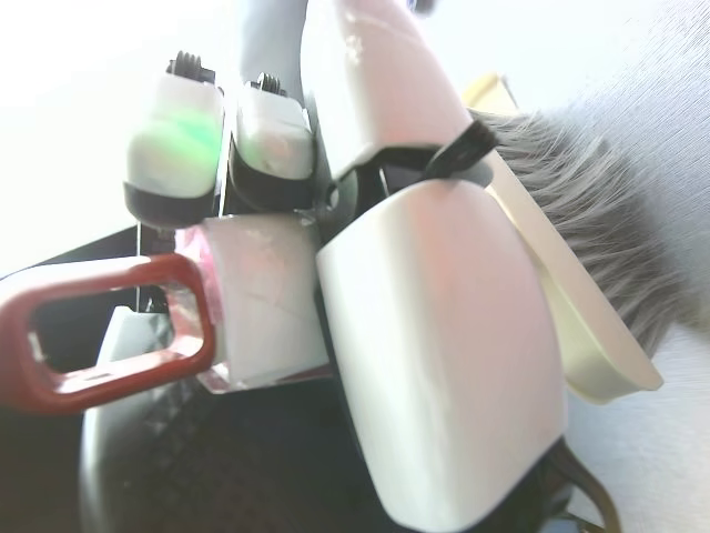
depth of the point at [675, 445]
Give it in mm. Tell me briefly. Maybe 212 millimetres.
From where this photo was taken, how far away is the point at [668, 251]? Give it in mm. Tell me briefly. Looks like 166 millimetres.
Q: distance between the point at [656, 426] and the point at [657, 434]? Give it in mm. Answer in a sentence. That's roughly 7 millimetres.
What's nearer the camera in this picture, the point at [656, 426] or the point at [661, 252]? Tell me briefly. Should be the point at [661, 252].
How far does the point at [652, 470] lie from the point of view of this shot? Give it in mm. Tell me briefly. Roughly 238 millimetres.
